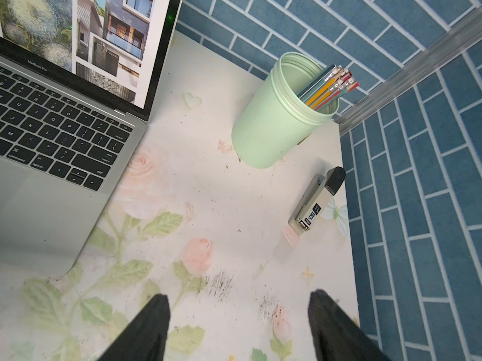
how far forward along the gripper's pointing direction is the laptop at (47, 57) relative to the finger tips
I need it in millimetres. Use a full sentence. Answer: Along where the gripper points, the separation between its tips and the laptop at (47, 57) is 258 mm.
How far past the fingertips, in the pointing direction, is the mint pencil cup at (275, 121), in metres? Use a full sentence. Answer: The remaining forward travel before the fingers are even with the mint pencil cup at (275, 121) is 0.255 m.
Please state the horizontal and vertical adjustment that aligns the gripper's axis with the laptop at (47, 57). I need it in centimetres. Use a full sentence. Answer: The alignment correction needed for the laptop at (47, 57) in the tool frame is 25.4 cm left and 9.7 cm up.
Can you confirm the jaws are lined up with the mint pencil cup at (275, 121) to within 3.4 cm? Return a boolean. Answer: False
